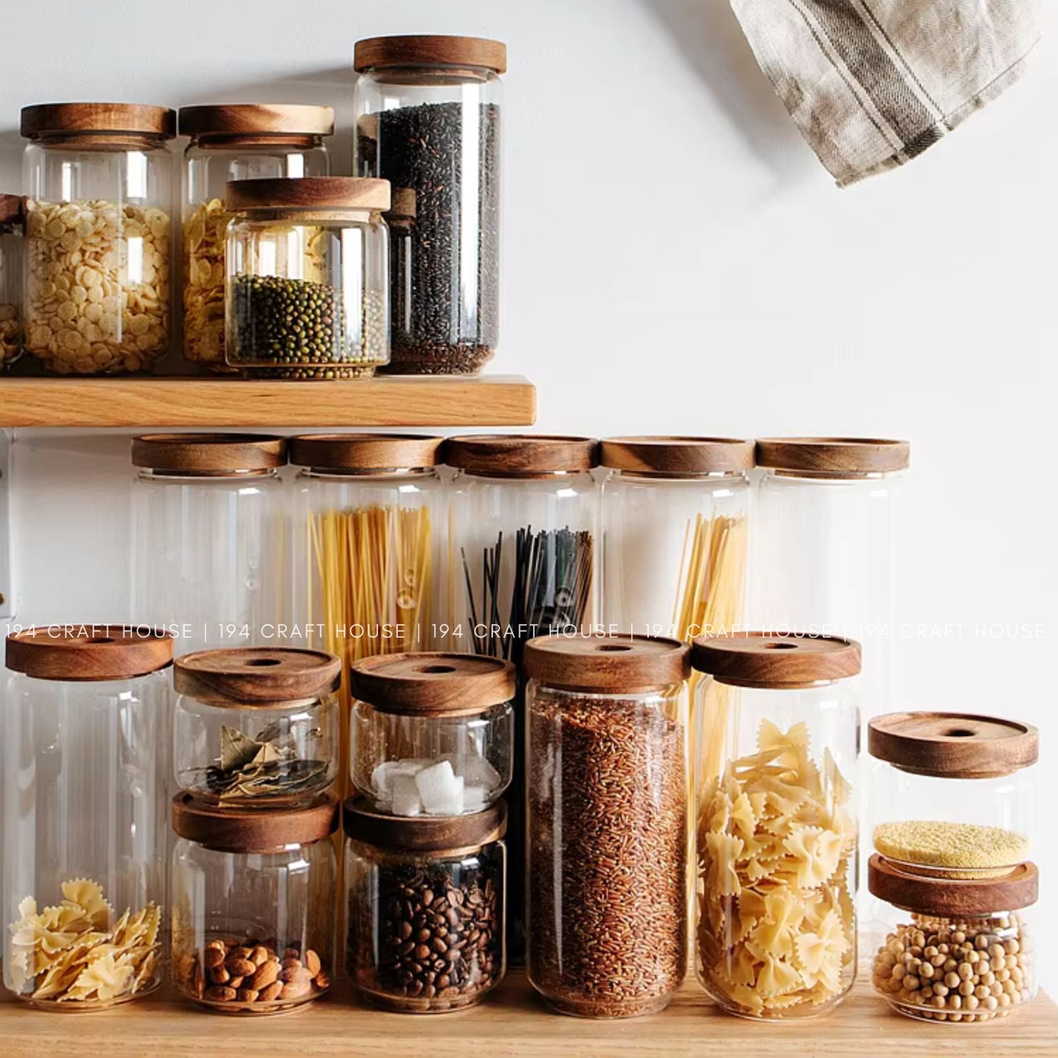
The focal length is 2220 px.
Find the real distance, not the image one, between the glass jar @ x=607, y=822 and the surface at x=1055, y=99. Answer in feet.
1.8
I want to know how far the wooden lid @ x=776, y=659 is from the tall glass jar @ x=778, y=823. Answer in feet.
0.3
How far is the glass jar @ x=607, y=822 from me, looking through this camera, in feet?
4.2
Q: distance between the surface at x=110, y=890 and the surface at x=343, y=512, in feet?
0.9
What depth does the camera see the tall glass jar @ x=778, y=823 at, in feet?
4.2
